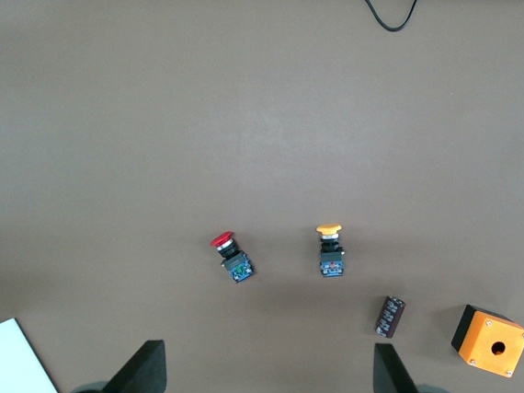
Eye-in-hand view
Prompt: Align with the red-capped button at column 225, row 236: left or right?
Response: Left, no doubt.

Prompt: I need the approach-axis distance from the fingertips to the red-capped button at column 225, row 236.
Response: Something like 0.397 metres.

